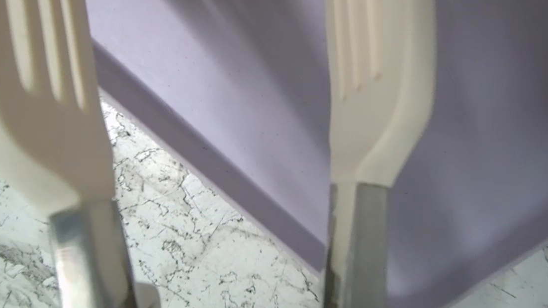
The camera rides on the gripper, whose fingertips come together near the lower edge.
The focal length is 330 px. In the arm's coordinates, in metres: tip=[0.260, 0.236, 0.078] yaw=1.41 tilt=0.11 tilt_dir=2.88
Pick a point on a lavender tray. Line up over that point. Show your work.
Lavender tray: at (211, 53)
Where the gripper would land: (236, 193)
Gap right in the picture ≈ -0.010 m
Gap up in the picture ≈ 0.056 m
Picture right, in the arm's axes = (cos(yaw), sin(yaw)) = (cos(1.41), sin(1.41)) = (0.160, 0.987)
Picture up, in the arm's axes = (-sin(yaw), cos(yaw)) = (-0.987, 0.160)
Move = gap right × picture right + gap up × picture up = -0.010 × (0.160, 0.987) + 0.056 × (-0.987, 0.160) = (-0.057, -0.001) m
Target = tip + move = (0.260, 0.236) + (-0.057, -0.001) = (0.203, 0.235) m
Length of the move = √((-0.057)² + (-0.001)²) = 0.057 m
Already lined up (within 0.02 m)? 0.057 ≥ 0.02, so no
